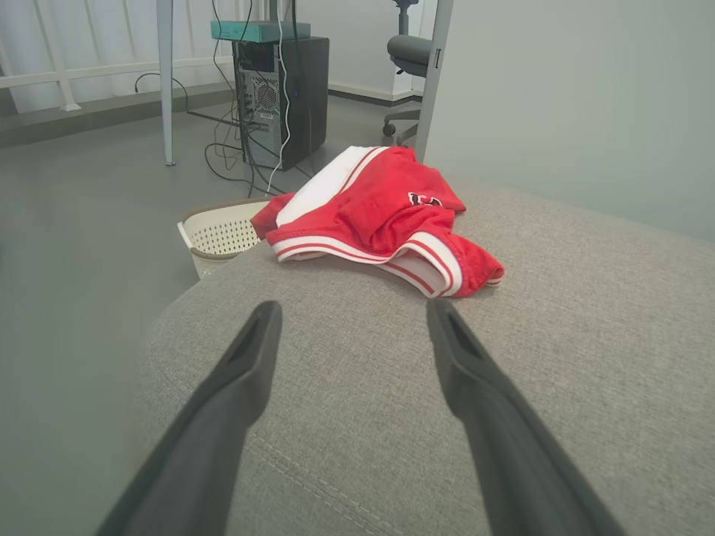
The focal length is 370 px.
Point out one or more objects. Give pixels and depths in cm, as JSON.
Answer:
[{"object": "computer tower", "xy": [282, 89], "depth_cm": 129.4}]

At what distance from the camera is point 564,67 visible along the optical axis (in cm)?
60.4

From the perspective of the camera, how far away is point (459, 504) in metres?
0.186

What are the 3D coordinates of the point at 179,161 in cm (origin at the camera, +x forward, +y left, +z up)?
(152.5, 74.2, 44.6)

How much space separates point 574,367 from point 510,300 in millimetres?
66

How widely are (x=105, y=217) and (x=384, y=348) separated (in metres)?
1.231

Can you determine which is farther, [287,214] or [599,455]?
[287,214]

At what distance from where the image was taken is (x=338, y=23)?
2487 mm

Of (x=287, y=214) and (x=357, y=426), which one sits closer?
(x=357, y=426)

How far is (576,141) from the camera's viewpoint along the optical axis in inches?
25.64

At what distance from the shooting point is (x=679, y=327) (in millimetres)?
270

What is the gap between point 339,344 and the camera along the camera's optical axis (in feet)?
0.850

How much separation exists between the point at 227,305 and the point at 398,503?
0.186m

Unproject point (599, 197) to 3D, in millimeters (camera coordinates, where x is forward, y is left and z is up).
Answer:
(677, -452, 131)

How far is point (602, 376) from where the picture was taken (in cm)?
23.5

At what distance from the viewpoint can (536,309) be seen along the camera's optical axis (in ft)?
0.926

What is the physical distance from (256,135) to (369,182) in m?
1.221

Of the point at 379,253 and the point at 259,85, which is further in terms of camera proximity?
the point at 259,85
